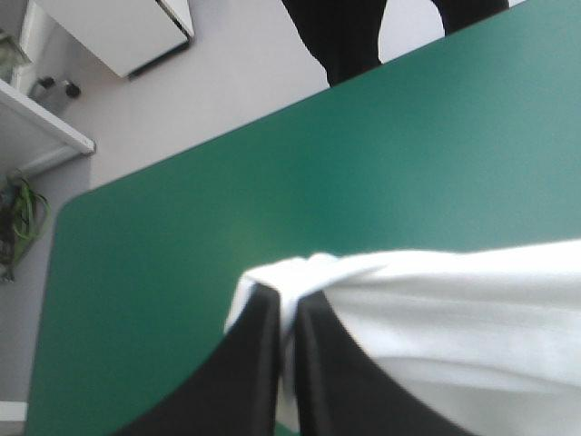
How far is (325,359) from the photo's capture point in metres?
0.080

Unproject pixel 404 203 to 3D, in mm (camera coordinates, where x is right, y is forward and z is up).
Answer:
(109, 417, -8)

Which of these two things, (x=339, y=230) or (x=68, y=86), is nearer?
(x=339, y=230)

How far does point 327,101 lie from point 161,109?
1.604 meters

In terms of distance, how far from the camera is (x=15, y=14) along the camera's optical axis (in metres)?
2.591

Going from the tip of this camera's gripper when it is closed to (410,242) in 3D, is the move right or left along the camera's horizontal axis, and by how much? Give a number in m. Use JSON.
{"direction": "right", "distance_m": 0.108}

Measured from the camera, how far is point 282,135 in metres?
0.515

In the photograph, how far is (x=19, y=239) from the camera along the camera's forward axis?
2.056 meters

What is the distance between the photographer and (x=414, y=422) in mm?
61

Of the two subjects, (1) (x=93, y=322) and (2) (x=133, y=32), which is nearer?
(1) (x=93, y=322)

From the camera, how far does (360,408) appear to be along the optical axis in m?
0.065

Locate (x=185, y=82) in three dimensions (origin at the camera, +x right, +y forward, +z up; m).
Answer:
(-0.445, 1.985, 0.501)

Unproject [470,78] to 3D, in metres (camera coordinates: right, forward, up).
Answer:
(0.183, 0.450, 0.117)

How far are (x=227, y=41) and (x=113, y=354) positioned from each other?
174.1 cm

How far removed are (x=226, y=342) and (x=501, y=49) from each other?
1.521ft

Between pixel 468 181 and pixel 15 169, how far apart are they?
225.5cm

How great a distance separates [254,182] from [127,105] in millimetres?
1784

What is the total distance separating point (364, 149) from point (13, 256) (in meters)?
2.062

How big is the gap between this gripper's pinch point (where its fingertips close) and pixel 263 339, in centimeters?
3.4

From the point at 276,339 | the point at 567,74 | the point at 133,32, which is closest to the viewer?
the point at 276,339

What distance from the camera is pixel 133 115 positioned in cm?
203.6

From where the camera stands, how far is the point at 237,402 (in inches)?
2.60

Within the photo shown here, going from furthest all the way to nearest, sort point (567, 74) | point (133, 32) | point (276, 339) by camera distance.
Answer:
point (133, 32) → point (567, 74) → point (276, 339)

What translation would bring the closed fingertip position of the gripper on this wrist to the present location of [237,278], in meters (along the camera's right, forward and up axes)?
(-0.051, 0.333, -0.052)

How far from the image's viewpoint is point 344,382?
0.072 meters

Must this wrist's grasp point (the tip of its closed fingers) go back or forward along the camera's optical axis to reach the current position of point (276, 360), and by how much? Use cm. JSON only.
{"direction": "back", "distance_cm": 2.5}

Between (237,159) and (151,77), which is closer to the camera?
(237,159)
